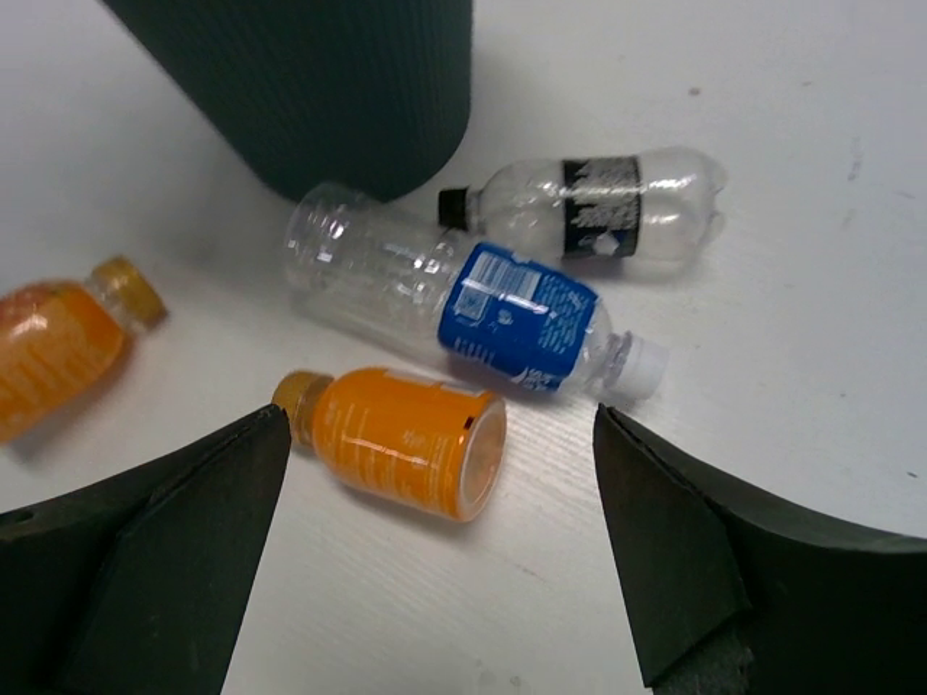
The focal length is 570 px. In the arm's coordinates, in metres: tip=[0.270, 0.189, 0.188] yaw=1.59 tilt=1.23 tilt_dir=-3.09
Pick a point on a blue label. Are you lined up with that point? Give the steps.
Blue label: pixel (516, 317)
Spot straight below the gripper: (469, 477)
Gap right in the image: about 0.022 m
Gap up in the image: about 0.077 m
Image right, in the arm's axes = (cos(yaw), sin(yaw)) = (cos(1.59), sin(1.59)) = (-0.019, 1.000)
Image up, in the arm's axes = (-sin(yaw), cos(yaw)) = (-1.000, -0.019)
Move = gap right * image right + gap up * image up = 0.022 * (-0.019, 1.000) + 0.077 * (-1.000, -0.019) = (-0.077, 0.021) m
New position = tip + move = (0.270, 0.189) + (-0.077, 0.021) = (0.193, 0.210) m
Distance to move = sqrt((-0.077)^2 + 0.021^2) = 0.080 m
Lined up (within 0.02 m)? 0.080 >= 0.02, so no
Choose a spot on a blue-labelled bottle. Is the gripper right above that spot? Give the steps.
Blue-labelled bottle: pixel (416, 288)
Spot straight below the gripper: (469, 477)
Gap right in the image: about -0.028 m
Gap up in the image: about 0.097 m
Image right, in the arm's axes = (cos(yaw), sin(yaw)) = (cos(1.59), sin(1.59)) = (-0.019, 1.000)
Image up, in the arm's axes = (-sin(yaw), cos(yaw)) = (-1.000, -0.019)
Move = gap right * image right + gap up * image up = -0.028 * (-0.019, 1.000) + 0.097 * (-1.000, -0.019) = (-0.096, -0.030) m
New position = tip + move = (0.270, 0.189) + (-0.096, -0.030) = (0.174, 0.159) m
Distance to move = sqrt((-0.096)^2 + (-0.030)^2) = 0.101 m
Lined up (within 0.02 m)? 0.101 >= 0.02, so no
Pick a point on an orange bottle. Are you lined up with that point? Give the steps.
Orange bottle: pixel (413, 440)
Spot straight below the gripper: (469, 477)
Gap right in the image: about -0.025 m
Gap up in the image: about 0.015 m
Image right, in the arm's axes = (cos(yaw), sin(yaw)) = (cos(1.59), sin(1.59)) = (-0.019, 1.000)
Image up, in the arm's axes = (-sin(yaw), cos(yaw)) = (-1.000, -0.019)
Move = gap right * image right + gap up * image up = -0.025 * (-0.019, 1.000) + 0.015 * (-1.000, -0.019) = (-0.015, -0.025) m
New position = tip + move = (0.270, 0.189) + (-0.015, -0.025) = (0.255, 0.164) m
Distance to move = sqrt((-0.015)^2 + (-0.025)^2) = 0.029 m
Lined up (within 0.02 m)? 0.029 >= 0.02, so no
